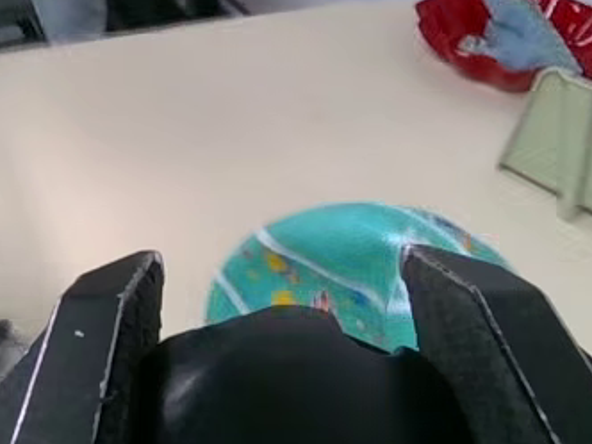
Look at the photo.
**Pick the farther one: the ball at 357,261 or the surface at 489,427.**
That's the ball at 357,261.

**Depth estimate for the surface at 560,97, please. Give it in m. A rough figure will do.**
It's about 0.56 m away.

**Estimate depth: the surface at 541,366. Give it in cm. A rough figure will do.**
About 7 cm from the camera.

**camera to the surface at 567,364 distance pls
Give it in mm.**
Its depth is about 69 mm.

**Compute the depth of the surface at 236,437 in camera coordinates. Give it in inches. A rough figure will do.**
Depth: 3 in.

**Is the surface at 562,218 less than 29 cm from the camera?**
No.

